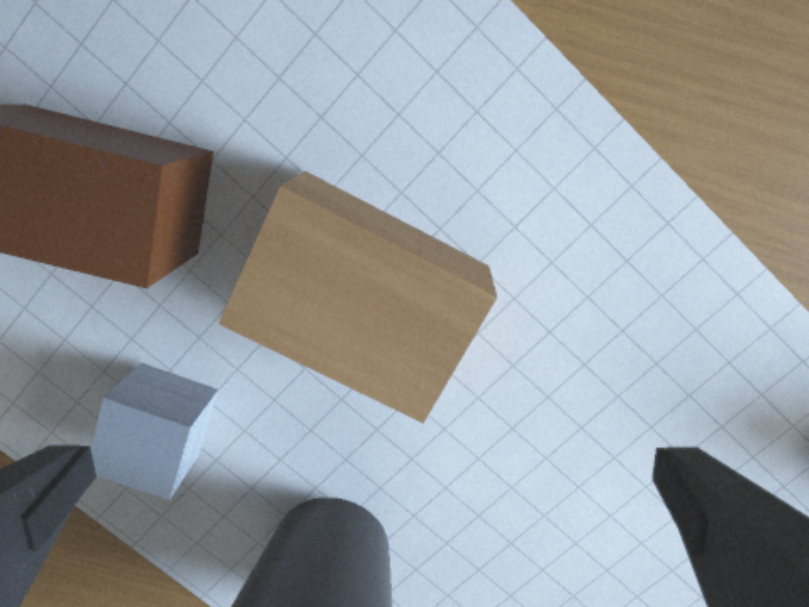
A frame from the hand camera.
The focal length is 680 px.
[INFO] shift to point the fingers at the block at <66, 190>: 4 inches to the left, 1 inch up
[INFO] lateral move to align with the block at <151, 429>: 3 inches to the left
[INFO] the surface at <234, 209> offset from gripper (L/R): 2 inches to the left
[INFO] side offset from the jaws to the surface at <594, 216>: 3 inches to the right
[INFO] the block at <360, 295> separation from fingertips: 4 inches
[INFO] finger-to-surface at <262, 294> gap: 4 inches
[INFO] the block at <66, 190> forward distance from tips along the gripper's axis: 4 inches
